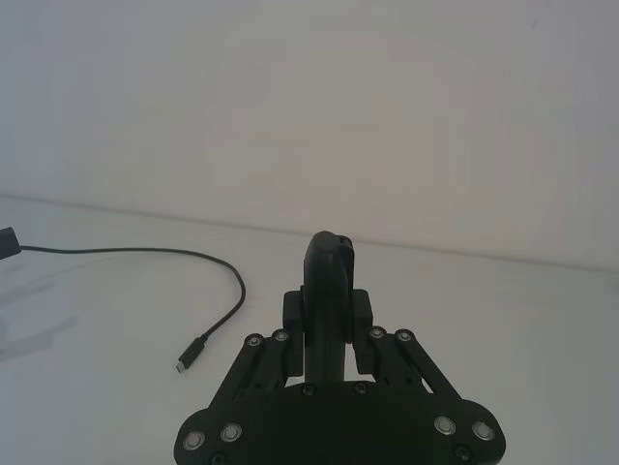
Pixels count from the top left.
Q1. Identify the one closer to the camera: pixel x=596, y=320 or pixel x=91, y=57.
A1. pixel x=596, y=320

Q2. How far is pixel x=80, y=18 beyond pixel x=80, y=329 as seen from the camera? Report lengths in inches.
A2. 7.0 inches

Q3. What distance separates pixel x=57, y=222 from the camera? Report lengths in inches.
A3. 23.1 inches

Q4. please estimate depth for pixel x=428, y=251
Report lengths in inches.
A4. 22.4 inches

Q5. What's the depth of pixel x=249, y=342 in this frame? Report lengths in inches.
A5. 5.9 inches

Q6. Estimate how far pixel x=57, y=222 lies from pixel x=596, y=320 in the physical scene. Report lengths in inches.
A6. 28.7 inches

